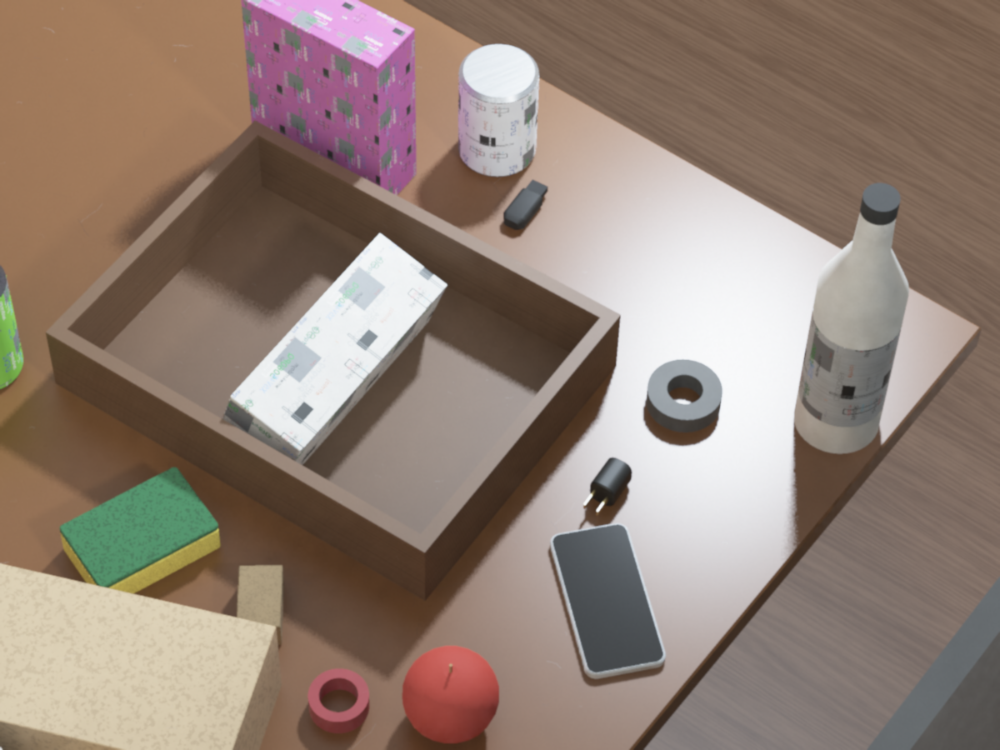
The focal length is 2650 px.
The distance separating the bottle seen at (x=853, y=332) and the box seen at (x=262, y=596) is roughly 1.8 feet.
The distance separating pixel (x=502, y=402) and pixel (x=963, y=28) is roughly 5.5 feet.
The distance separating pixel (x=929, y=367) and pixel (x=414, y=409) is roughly 1.5 feet.
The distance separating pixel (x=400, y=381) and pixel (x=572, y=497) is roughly 0.6 feet.
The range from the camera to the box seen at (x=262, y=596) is 7.2 feet.
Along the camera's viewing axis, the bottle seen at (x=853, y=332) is 7.2 feet out.
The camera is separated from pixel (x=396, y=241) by 7.9 feet.
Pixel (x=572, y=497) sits 7.5 feet from the camera.
